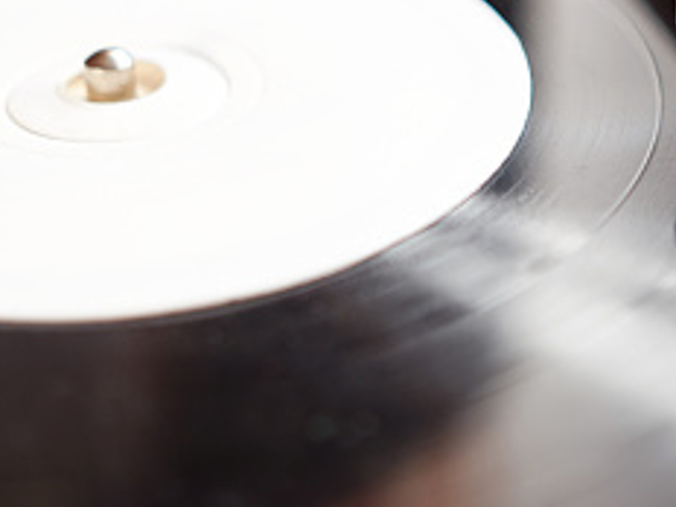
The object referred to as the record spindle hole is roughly 0.012 m long.
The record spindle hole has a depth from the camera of 0.281 m.
